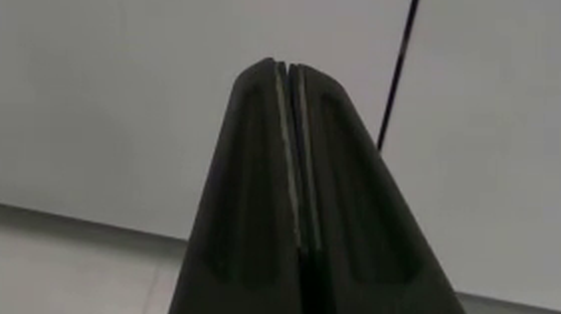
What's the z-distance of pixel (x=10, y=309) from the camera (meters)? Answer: Approximately 0.763 meters.
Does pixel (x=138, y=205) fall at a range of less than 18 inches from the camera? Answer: No.
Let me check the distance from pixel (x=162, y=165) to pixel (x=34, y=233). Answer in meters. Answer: Approximately 0.299 meters.
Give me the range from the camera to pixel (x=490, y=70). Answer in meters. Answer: Approximately 0.462 meters.
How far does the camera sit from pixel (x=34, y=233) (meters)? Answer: Approximately 0.819 meters.
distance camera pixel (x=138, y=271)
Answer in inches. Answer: Approximately 31.5 inches.
